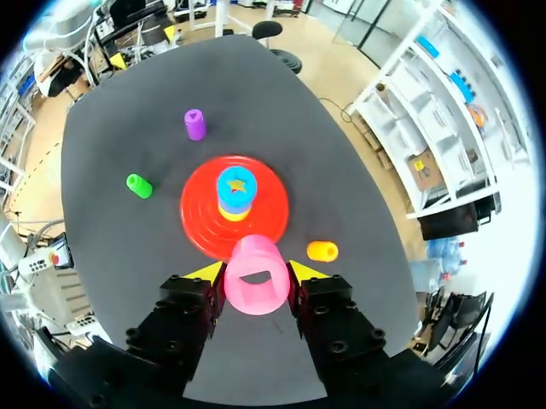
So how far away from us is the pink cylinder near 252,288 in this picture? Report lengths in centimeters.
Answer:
Roughly 10.1 centimeters.
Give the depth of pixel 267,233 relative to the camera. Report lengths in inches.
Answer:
Roughly 10.3 inches.
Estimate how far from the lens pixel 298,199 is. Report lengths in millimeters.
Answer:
Roughly 307 millimeters.
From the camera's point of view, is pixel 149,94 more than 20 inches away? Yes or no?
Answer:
No.
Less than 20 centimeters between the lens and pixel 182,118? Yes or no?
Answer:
No.
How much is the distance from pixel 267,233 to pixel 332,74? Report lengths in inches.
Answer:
Roughly 80.6 inches.
